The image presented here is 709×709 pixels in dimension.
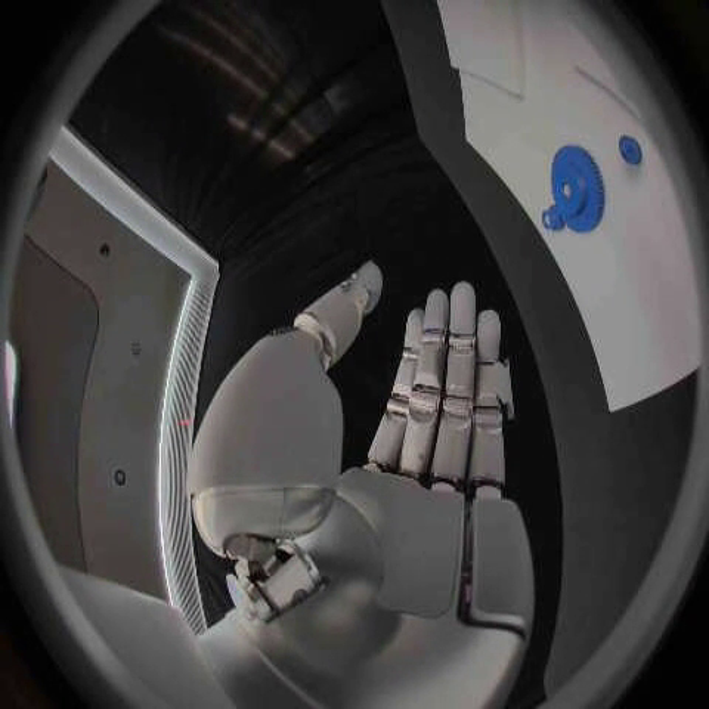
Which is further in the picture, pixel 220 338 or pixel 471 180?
pixel 220 338

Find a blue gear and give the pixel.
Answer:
(567, 185)

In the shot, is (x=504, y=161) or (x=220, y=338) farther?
(x=220, y=338)

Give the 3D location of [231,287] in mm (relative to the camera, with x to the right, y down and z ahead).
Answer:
(-855, -370, 1173)

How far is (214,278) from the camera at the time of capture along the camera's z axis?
1.278 metres

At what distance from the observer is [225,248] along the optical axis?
1.238 metres

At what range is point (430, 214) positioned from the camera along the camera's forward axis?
67.3cm

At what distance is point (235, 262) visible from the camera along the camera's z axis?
1.222m

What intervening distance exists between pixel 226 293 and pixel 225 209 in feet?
1.504

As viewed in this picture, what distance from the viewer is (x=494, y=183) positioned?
19.2 centimetres

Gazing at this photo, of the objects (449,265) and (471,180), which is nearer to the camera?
(471,180)

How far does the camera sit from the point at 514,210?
0.567 feet

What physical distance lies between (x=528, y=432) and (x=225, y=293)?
165.8 cm

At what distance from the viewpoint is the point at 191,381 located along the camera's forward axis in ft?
3.553

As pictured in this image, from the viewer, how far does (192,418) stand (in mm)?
1058

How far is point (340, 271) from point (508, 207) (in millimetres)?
677

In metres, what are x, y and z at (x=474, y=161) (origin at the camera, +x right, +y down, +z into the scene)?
(0.176, -0.233, 0.215)

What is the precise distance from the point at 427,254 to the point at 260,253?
97.1 centimetres
